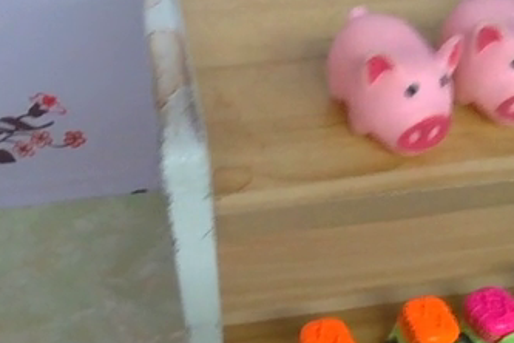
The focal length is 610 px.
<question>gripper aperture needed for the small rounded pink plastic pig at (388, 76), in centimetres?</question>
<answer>Around 4.2 centimetres.</answer>
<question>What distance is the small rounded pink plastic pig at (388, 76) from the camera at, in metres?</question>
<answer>Around 0.170 metres.</answer>
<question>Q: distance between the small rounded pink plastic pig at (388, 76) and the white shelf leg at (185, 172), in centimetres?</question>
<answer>Around 6.6 centimetres.</answer>
